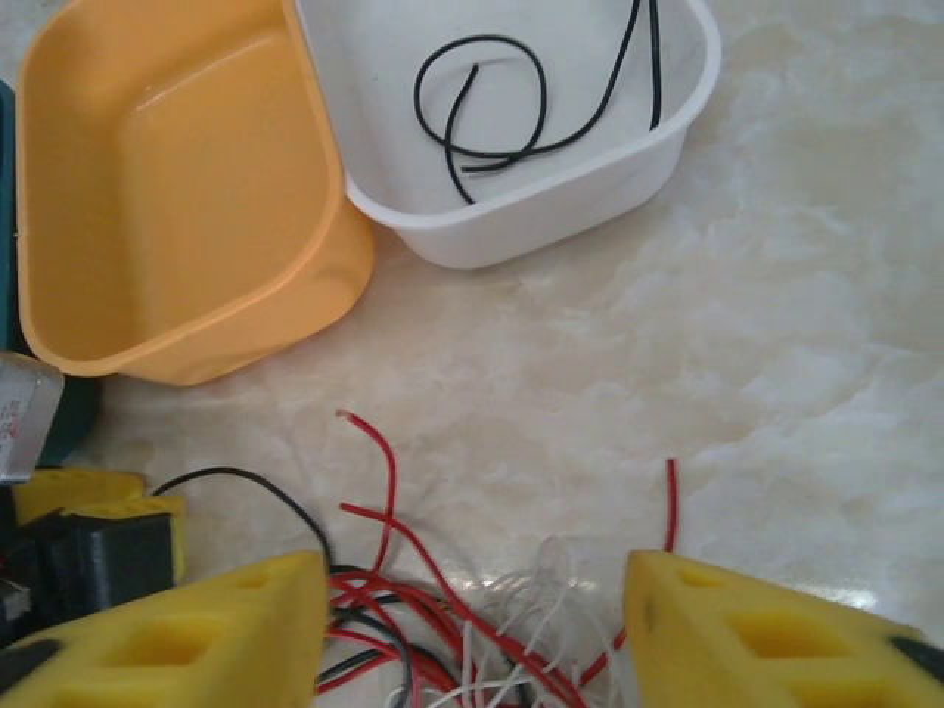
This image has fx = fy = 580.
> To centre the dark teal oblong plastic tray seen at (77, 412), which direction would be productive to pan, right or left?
left
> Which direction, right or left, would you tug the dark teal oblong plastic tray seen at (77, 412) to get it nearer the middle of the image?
right
